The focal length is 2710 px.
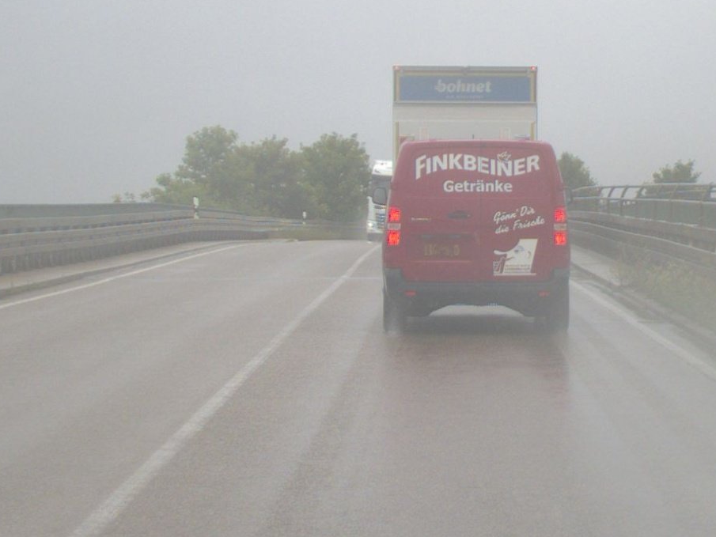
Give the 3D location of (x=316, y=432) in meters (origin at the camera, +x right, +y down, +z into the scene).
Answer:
(-0.25, 0.97, 16.19)

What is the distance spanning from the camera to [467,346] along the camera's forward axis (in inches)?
1006

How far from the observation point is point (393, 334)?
25.9m

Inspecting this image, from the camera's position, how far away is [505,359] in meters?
22.5

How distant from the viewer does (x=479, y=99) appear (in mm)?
46840

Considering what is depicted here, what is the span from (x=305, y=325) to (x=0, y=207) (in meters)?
17.1

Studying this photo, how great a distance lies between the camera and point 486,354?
25.8 meters

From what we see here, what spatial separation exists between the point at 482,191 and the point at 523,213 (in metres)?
0.46

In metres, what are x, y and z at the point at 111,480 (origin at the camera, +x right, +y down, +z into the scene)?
(-1.22, 1.04, 13.55)

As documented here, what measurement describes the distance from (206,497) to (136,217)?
41846 mm

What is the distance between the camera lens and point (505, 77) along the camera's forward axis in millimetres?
46838

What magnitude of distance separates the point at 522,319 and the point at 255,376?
6034 mm

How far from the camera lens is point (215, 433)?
52.2ft

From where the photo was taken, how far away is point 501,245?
25654 mm

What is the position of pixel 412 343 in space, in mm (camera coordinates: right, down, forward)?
(506, 688, 25132)

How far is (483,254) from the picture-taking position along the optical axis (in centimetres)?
2580
